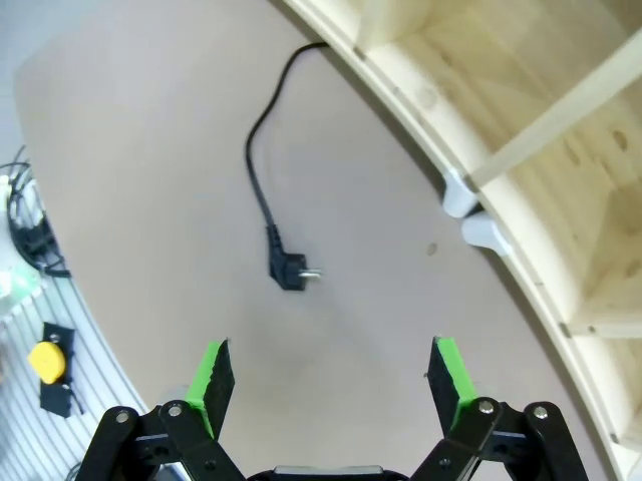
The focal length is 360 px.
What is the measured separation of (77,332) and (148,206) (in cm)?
27.5

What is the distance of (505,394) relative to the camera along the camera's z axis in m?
0.366

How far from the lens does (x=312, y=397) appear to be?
350mm

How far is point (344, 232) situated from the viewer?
383 millimetres

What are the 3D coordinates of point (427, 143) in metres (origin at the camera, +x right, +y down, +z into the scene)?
(0.109, -0.108, 0.352)

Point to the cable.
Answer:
(250, 158)

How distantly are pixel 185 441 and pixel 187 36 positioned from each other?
1.646 feet

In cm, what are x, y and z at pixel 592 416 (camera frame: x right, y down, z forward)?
(34.6, 21.5, 33.4)

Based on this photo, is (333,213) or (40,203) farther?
(40,203)

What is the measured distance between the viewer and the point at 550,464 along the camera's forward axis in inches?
2.51

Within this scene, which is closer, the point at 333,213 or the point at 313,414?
the point at 313,414

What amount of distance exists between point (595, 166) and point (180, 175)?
49.5 cm

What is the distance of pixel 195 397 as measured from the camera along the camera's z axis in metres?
0.100

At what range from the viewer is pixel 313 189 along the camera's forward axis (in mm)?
389

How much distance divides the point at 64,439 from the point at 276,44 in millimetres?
688

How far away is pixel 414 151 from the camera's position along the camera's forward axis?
0.407 m

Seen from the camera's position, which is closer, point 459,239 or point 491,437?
point 491,437

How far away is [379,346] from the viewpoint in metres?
0.365
